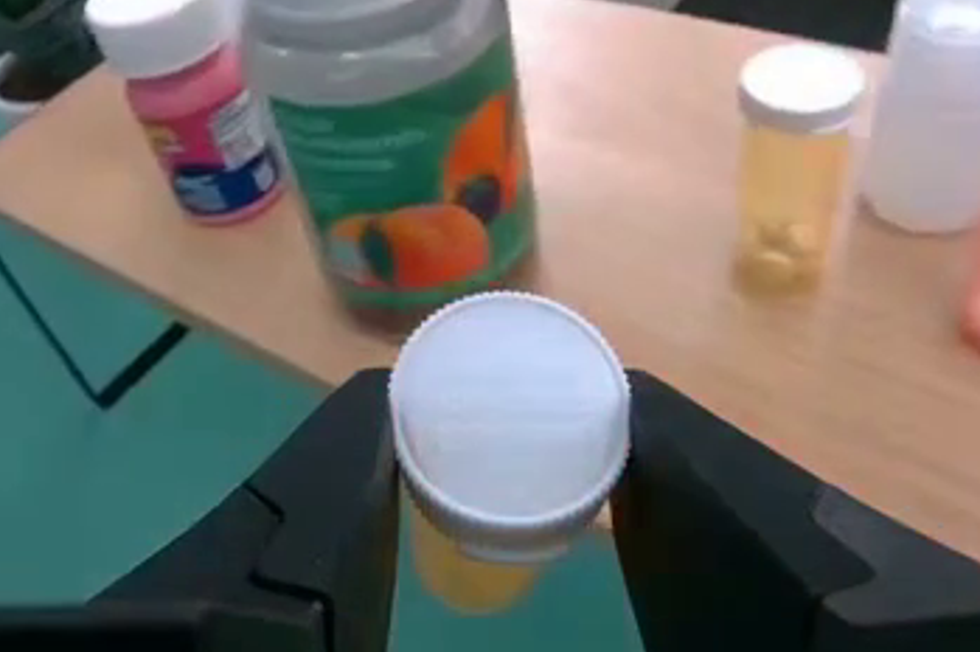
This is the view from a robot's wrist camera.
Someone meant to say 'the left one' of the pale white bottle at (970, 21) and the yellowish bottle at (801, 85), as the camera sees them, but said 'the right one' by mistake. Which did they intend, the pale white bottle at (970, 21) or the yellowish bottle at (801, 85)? The yellowish bottle.
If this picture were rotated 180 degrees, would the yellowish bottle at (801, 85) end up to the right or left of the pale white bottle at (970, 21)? Right.
